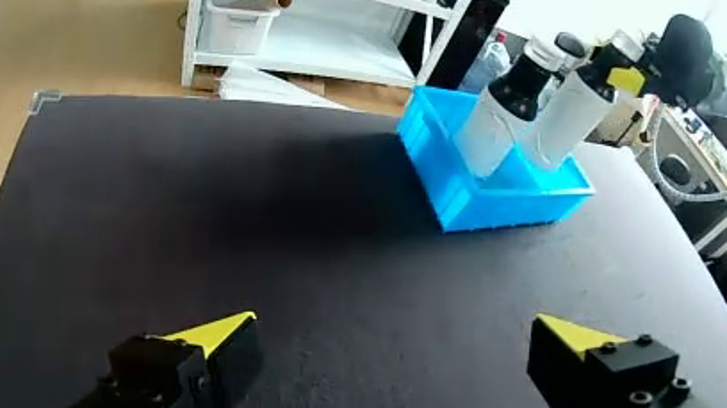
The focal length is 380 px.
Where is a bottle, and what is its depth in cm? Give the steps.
Location: (505, 111)
Edge pixels: (486, 89), (530, 123)
Size in pixels = √((530 - 486)² + (123 - 89)²) = 56 px
Physical size ≈ 5.8 cm
Distance = focal length × physical size / size in pixels = 380 × 5.8 / 56 = 39.4 cm
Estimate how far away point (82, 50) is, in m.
1.29
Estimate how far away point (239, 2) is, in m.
1.36
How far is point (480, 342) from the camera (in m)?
0.32
